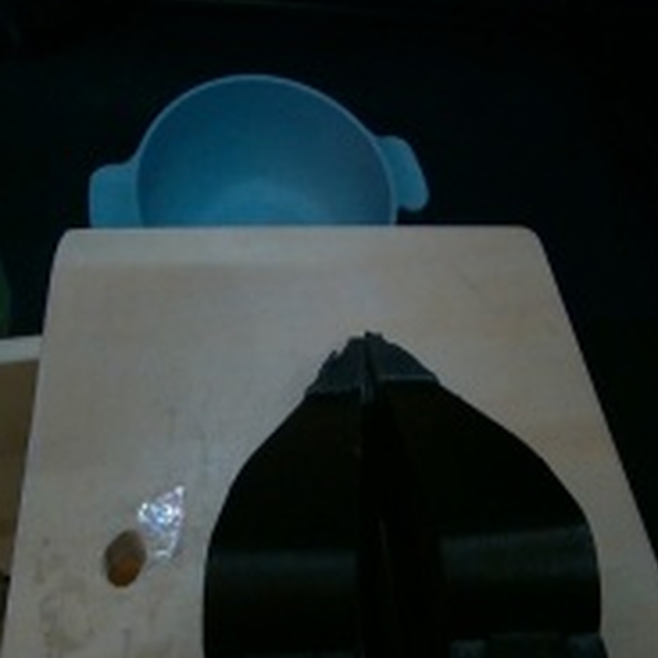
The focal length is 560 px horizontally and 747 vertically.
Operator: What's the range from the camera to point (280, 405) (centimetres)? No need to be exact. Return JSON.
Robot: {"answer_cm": 14}
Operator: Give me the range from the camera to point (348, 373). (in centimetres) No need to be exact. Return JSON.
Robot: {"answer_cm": 12}
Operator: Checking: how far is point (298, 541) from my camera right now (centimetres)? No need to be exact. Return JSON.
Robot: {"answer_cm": 7}
